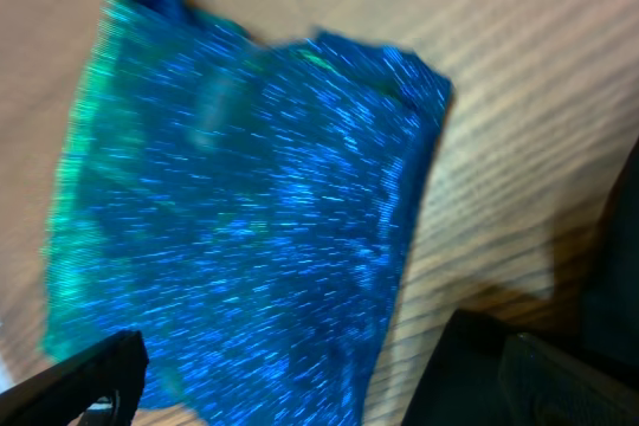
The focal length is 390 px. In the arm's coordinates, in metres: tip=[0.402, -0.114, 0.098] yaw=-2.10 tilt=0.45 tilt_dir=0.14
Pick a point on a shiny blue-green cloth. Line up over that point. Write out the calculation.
Shiny blue-green cloth: pixel (246, 159)
Going straight down, the gripper lands at: (383, 263)
Gap right in the image ≈ -0.077 m
Gap up in the image ≈ 0.055 m
Image right, in the arm's axes = (cos(yaw), sin(yaw)) = (cos(-2.10), sin(-2.10)) = (-0.505, -0.863)
Image up, in the arm's axes = (-sin(yaw), cos(yaw)) = (0.863, -0.505)
Move = gap right × image right + gap up × image up = -0.077 × (-0.505, -0.863) + 0.055 × (0.863, -0.505) = (0.086, 0.039) m
New position = tip + move = (0.402, -0.114) + (0.086, 0.039) = (0.488, -0.075) m
Distance to move = √(0.086² + 0.039²) = 0.094 m
Lined up already (within 0.02 m)? 0.094 ≥ 0.02, so no
